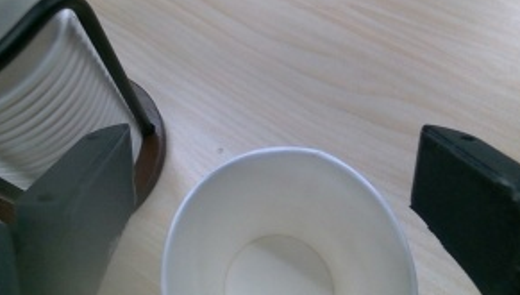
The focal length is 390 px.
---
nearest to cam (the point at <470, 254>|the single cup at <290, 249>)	The point at <470, 254>
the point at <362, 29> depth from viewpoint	26 cm
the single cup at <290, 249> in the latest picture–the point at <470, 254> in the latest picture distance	13 cm
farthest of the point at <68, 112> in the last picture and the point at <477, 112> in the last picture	The point at <477, 112> in the last picture
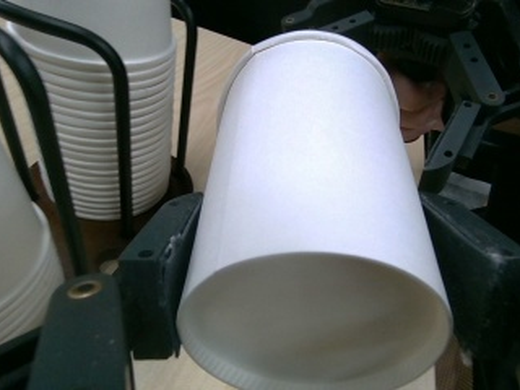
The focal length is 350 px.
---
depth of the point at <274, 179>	7 cm
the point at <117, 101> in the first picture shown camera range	18 cm
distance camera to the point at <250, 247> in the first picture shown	21 cm
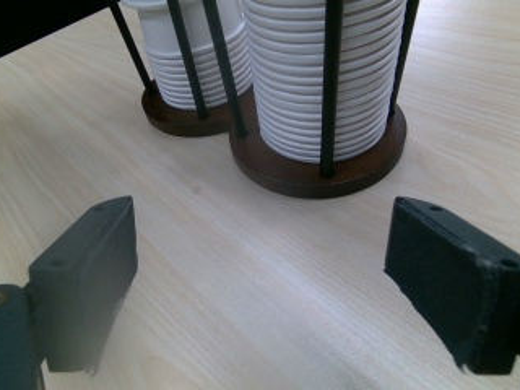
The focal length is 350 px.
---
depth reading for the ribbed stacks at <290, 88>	17 cm
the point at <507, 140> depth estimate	21 cm
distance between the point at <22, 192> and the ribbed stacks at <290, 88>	20 cm
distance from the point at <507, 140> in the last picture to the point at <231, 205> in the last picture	16 cm
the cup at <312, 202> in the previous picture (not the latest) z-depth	6 cm
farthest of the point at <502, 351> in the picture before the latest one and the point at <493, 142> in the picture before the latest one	The point at <493, 142> in the picture before the latest one
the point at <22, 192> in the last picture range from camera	23 cm
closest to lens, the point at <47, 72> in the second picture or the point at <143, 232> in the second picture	The point at <143, 232> in the second picture
